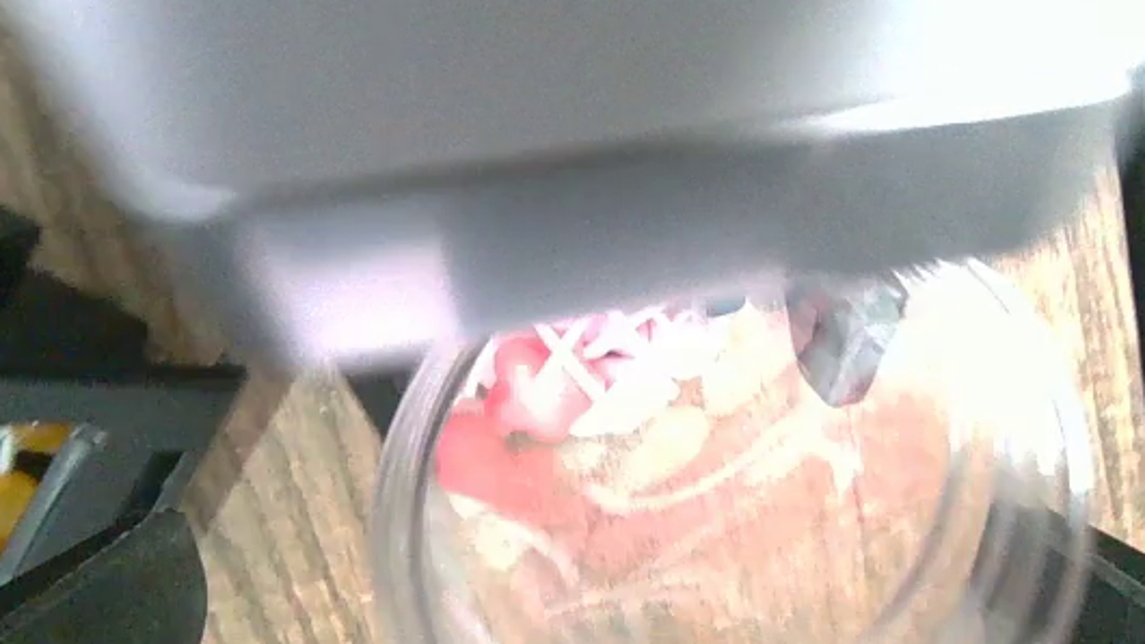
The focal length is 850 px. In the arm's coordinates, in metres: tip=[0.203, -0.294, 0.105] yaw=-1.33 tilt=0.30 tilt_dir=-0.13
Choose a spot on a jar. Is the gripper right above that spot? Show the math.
Jar: at (778, 526)
Going straight down, the gripper lands at: (545, 339)
Error right in the picture: about 0.058 m
Error up in the picture: about -0.052 m
Picture right, in the arm's axes = (cos(yaw), sin(yaw)) = (cos(-1.33), sin(-1.33)) = (0.238, -0.971)
Picture up, in the arm's axes = (-sin(yaw), cos(yaw)) = (0.971, 0.238)
Move = error right * picture right + error up * picture up = 0.058 * (0.238, -0.971) + (-0.052) * (0.971, 0.238) = (-0.037, -0.069) m
Target = tip + move = (0.203, -0.294) + (-0.037, -0.069) = (0.166, -0.363) m
Distance to move = sqrt((-0.037)^2 + (-0.069)^2) = 0.078 m
Lined up (within 0.02 m)? 0.078 >= 0.02, so no
